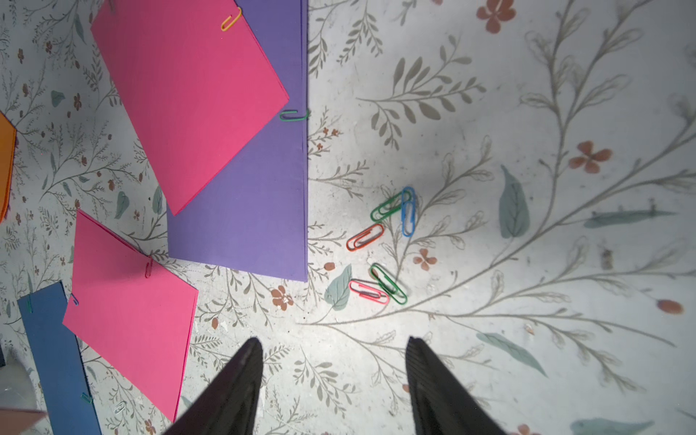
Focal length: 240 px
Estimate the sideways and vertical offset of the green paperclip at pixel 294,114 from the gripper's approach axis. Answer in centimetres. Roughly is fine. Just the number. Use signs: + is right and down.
[-3, -7]

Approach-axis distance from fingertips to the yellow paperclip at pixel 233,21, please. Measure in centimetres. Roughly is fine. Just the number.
16

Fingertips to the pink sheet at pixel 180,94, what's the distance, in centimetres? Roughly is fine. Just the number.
23

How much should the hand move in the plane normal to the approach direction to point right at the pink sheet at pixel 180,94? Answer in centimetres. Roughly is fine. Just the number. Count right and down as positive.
[-13, -8]

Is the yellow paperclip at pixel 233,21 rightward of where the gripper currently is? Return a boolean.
False

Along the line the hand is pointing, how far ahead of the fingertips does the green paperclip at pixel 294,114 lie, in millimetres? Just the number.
116

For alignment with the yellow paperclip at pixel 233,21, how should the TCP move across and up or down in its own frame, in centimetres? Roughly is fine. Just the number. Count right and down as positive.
[-8, -13]

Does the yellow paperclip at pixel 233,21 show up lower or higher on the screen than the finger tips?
Higher

